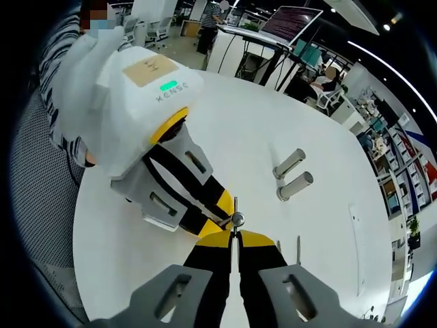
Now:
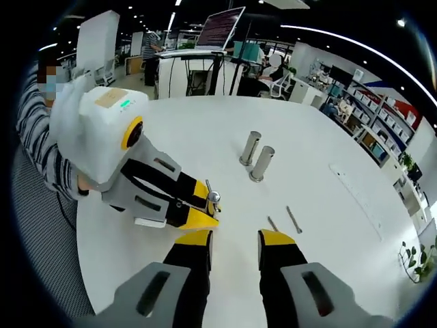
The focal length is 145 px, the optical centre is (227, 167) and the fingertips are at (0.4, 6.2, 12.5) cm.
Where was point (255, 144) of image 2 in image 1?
[296, 163]
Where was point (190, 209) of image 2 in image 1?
[208, 220]
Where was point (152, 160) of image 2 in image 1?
[183, 153]
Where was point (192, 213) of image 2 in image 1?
[209, 225]
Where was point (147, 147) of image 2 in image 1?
[182, 136]
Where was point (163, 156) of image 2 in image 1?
[197, 150]
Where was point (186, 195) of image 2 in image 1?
[208, 202]
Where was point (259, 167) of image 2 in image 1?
[291, 188]
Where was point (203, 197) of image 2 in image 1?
[225, 211]
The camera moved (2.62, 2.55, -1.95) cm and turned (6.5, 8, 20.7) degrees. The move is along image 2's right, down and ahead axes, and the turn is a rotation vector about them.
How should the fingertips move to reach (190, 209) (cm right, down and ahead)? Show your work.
Same point in image 1: (208, 220)
Lens distortion: small
With the camera's turn undone = (208, 220) rotated by (-6.5, -8, -20.7) degrees = (211, 248)
Parallax in y = 248 - 209 = 39 px
Pixels from centre = 248 - 167 = 81 px
Depth = (focal length · move down - pixels from centre · move ahead) / parallax = (145 · 2.55 - 81 · (-1.95)) / 39 = (369.75 - (-157.95)) / 39 = 527.7 / 39 = 13.5 cm
Right of the camera ≈ -3.6 cm
Down from the camera ≈ 4.2 cm
From the fingertips = (right, down, depth) - fingertips = (-3.6, 4.2, 13.5) - (0.4, 6.2, 12.5) = (-4.0, -2.0, 1.0) cm
Would closing now pinch that exact spot? no
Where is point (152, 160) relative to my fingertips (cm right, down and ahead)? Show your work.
Same point in image 1: (183, 153)
Lens distortion: small
With the camera's turn undone = (183, 153) rotated by (-6.5, -8, -20.7) degrees = (161, 190)
Parallax in y = 190 - 160 = 30 px
Pixels from centre = 190 - 167 = 23 px
Depth = (focal length · move down - pixels from centre · move ahead) / parallax = (145 · 2.55 - 23 · (-1.95)) / 30 = (369.75 - (-44.85)) / 30 = 414.6 / 30 = 13.8 cm
Right of the camera ≈ -7.9 cm
Down from the camera ≈ -0.7 cm
From the fingertips = (right, down, depth) - fingertips = (-7.9, -0.7, 13.8) - (0.4, 6.2, 12.5) = (-8.3, -6.9, 1.3) cm
Would closing now pinch that exact spot? no
